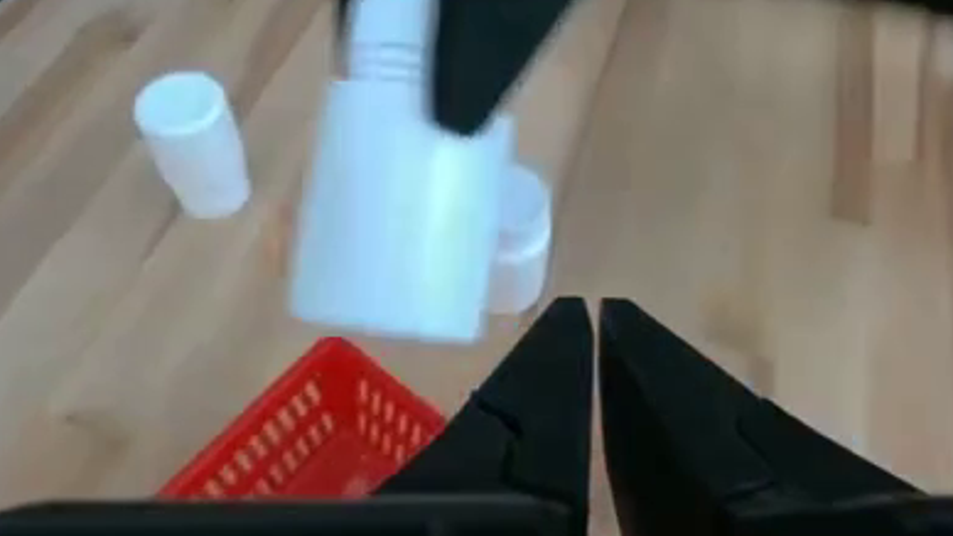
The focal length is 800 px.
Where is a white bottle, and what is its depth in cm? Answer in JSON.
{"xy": [399, 217], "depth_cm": 14.9}
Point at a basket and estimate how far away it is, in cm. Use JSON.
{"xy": [337, 426], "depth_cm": 34.1}
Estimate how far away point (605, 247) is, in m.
0.42
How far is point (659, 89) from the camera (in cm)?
48.9
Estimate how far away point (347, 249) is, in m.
0.15
